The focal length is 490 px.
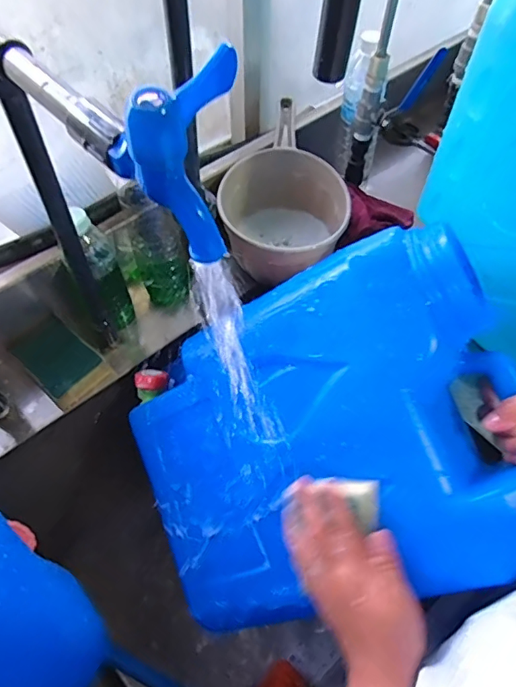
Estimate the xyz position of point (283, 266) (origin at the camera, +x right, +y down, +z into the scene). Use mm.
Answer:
(32, -96, 629)

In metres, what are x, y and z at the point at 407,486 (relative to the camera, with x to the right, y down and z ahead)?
(0.126, 0.121, 0.403)

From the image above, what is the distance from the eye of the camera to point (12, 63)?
32.6 centimetres

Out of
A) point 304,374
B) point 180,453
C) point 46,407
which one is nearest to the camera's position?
point 304,374

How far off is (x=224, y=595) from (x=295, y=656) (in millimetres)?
329

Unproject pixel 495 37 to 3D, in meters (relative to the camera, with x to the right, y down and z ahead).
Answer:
(0.202, -0.259, 0.429)

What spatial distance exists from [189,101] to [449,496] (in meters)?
0.345

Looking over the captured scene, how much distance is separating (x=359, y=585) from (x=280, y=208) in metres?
0.546

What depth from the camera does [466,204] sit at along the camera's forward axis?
0.520m

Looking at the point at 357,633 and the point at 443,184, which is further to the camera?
the point at 443,184

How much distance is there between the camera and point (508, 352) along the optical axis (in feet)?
1.936

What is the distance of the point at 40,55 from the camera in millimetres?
575

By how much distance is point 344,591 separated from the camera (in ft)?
1.253

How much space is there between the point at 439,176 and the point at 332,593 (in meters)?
0.441

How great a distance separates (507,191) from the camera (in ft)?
1.553

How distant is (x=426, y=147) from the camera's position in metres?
0.866

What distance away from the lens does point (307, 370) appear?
44.7cm

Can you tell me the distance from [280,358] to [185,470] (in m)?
0.168

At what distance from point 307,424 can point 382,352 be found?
0.094 m

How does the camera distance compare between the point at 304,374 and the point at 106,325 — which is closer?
the point at 304,374

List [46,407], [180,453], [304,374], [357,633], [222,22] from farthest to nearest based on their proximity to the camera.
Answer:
1. [222,22]
2. [46,407]
3. [180,453]
4. [304,374]
5. [357,633]

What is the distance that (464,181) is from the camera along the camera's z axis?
511 millimetres

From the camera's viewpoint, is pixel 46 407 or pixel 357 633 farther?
pixel 46 407
